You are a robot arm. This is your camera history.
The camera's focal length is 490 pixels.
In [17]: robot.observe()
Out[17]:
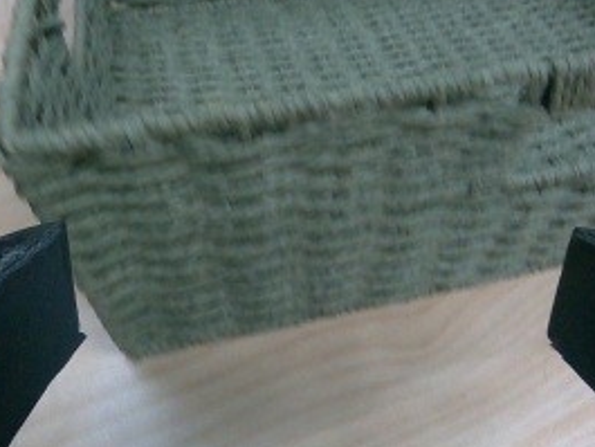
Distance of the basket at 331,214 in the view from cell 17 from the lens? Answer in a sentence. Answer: The camera is 16.5 cm from the basket at 331,214 in the view from cell 17.
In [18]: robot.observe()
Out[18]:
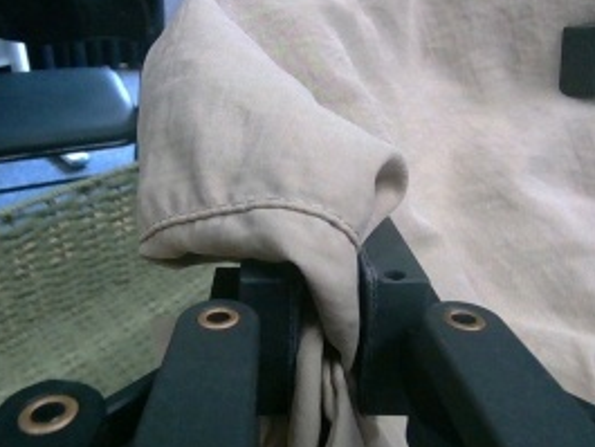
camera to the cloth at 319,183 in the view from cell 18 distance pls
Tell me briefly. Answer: Looks like 8.7 cm.
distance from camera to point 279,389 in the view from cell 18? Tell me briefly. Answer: Around 8.2 cm.
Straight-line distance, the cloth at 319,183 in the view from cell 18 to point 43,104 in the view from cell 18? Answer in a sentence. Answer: They're about 116.0 cm apart.
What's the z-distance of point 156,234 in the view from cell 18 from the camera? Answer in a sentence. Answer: It's about 9.3 cm away.
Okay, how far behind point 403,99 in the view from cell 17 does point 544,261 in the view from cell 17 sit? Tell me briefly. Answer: By about 9.6 cm.
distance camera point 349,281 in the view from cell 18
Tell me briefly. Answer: Approximately 8.3 cm.
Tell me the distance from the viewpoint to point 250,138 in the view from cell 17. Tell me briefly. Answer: Depth: 13.3 cm.
